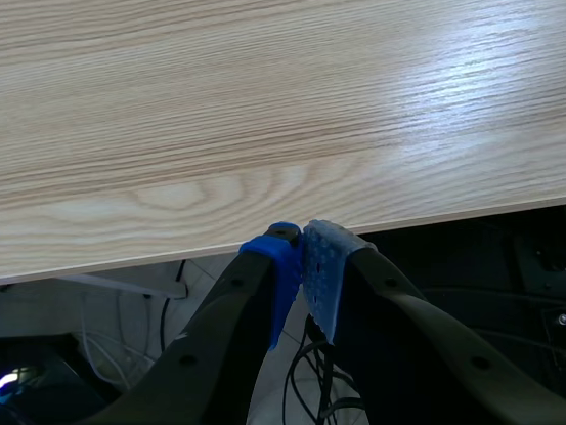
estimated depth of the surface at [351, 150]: 19.6 centimetres
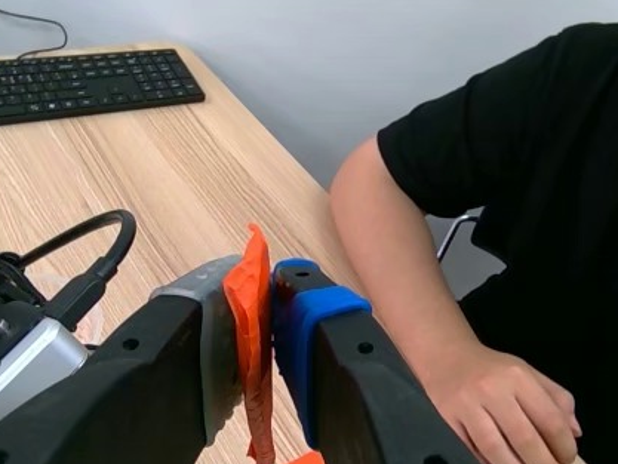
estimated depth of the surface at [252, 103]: 93.9 centimetres
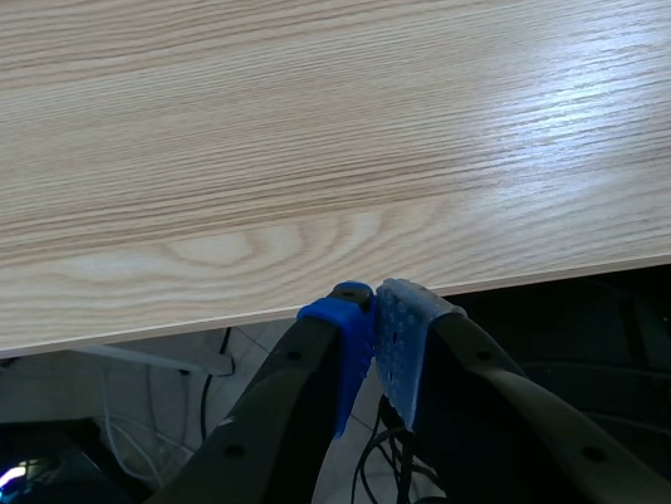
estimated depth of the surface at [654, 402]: 36.1 centimetres
